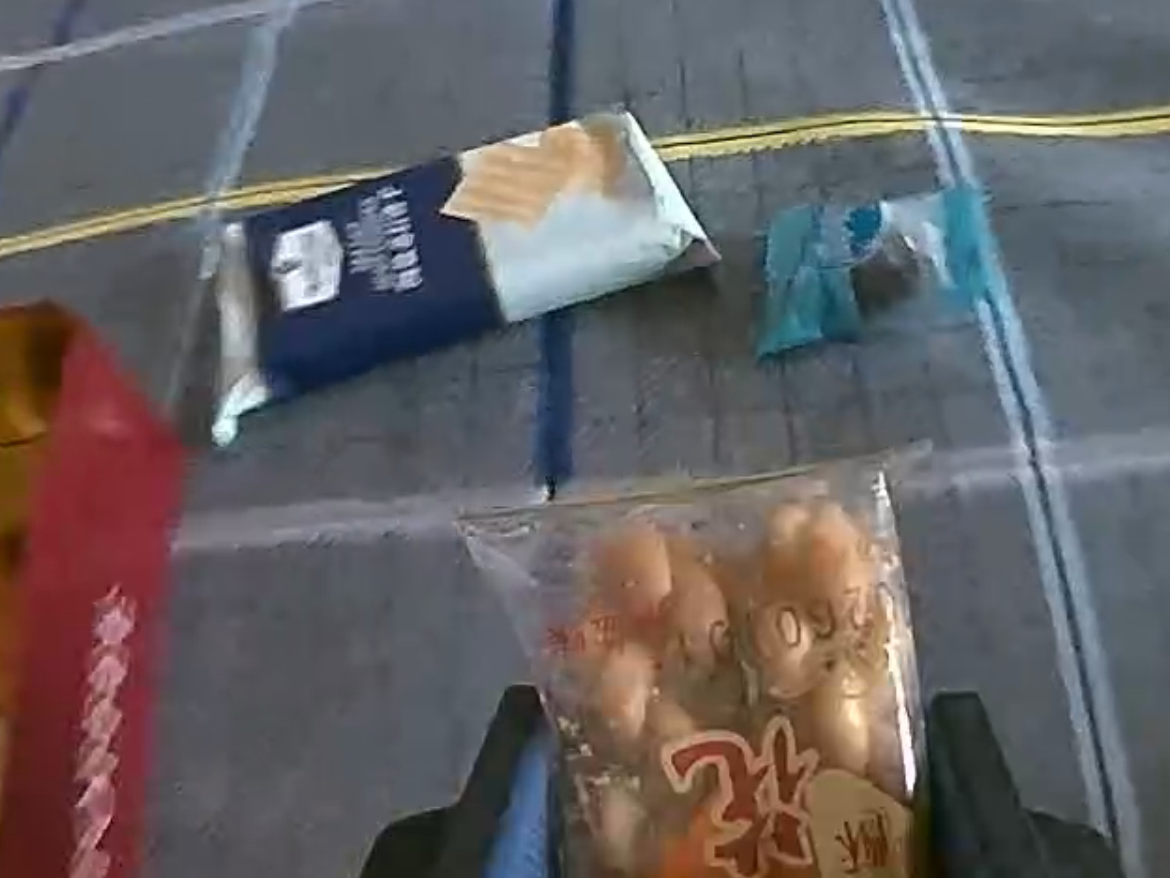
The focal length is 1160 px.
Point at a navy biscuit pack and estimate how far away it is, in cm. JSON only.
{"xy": [381, 269], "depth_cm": 26.5}
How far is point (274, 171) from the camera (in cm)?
31.4
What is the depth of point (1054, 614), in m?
0.224
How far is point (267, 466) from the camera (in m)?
0.253
